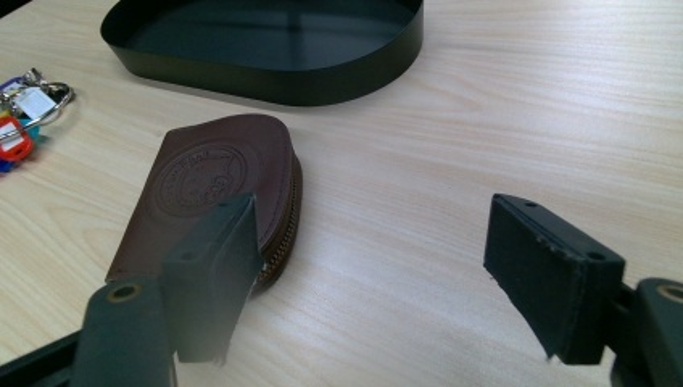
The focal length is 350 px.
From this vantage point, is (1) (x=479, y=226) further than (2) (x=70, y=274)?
No

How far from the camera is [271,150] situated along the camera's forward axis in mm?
186

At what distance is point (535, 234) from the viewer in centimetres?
7.7

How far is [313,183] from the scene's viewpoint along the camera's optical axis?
20.3cm

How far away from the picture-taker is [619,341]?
0.064 metres

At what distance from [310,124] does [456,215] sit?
0.367 feet

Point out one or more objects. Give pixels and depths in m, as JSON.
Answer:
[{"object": "pouch", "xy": [215, 181], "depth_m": 0.179}]

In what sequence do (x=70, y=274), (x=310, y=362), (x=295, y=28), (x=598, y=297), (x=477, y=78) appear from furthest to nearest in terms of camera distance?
(x=295, y=28) → (x=477, y=78) → (x=70, y=274) → (x=310, y=362) → (x=598, y=297)

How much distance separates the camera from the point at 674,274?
0.144 m

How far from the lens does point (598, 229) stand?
160mm

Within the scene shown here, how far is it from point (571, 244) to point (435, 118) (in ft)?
0.517

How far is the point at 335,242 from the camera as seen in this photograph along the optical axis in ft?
0.585

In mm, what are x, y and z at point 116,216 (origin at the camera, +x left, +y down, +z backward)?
(137, 15, -212)

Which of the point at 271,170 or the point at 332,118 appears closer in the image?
the point at 271,170

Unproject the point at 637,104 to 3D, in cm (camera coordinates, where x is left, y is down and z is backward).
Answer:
(-16.9, -5.1, -19.8)

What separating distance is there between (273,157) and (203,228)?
10.6 cm

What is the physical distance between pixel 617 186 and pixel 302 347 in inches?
6.67

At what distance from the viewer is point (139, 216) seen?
17.4 centimetres
